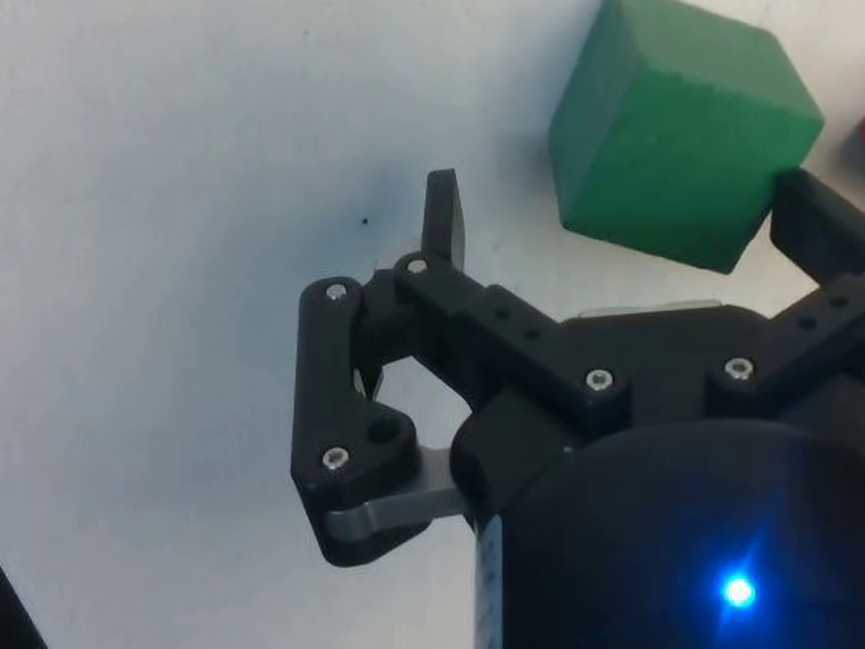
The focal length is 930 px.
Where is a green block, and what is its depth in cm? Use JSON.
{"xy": [682, 126], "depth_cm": 22.2}
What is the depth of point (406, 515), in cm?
15.0
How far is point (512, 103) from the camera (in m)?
0.274
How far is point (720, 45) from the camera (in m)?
0.237
